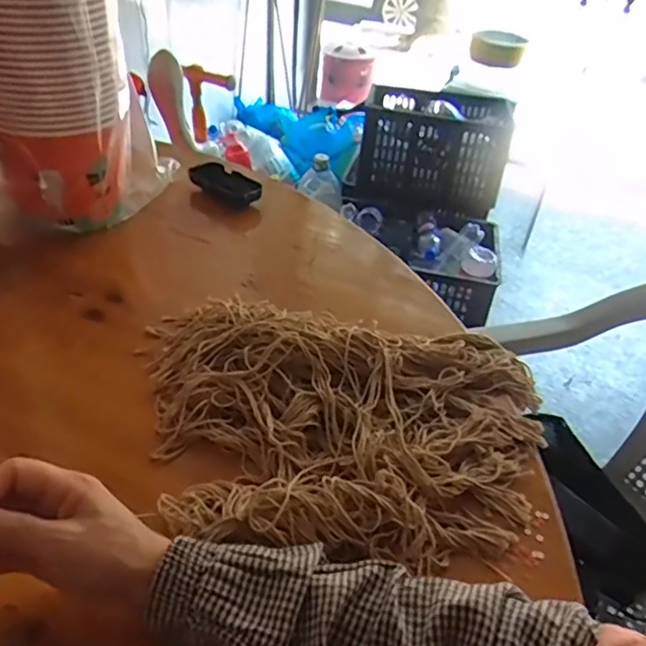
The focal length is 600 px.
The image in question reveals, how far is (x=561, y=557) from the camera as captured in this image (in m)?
0.44

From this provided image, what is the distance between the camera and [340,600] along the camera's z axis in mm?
322

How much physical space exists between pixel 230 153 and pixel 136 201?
135.4 centimetres

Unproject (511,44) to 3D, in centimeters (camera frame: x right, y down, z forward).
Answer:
(65.0, -96.2, 206.0)

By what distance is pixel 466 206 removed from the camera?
6.006ft

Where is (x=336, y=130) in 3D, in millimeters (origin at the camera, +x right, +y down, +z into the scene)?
(49, -693, 2151)

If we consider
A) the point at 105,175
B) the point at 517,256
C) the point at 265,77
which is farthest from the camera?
the point at 265,77

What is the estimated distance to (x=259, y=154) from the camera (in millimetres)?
2188

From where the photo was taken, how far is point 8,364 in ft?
1.82

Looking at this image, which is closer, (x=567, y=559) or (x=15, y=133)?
(x=567, y=559)

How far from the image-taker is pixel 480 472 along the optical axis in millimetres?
473

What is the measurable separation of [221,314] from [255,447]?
155mm

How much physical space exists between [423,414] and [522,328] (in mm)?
490

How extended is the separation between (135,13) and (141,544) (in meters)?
1.95

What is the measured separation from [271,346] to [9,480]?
0.792 feet

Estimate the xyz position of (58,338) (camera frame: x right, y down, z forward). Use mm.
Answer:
(-260, 16, 587)

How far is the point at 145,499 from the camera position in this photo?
449mm

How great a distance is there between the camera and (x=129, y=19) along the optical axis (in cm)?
188.0

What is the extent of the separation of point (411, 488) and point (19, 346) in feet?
1.30

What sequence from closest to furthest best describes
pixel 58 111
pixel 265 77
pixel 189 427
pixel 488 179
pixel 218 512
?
pixel 218 512, pixel 189 427, pixel 58 111, pixel 488 179, pixel 265 77

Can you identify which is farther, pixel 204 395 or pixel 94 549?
pixel 204 395

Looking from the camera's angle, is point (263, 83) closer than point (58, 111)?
No

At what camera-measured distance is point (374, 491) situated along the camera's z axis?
431 millimetres
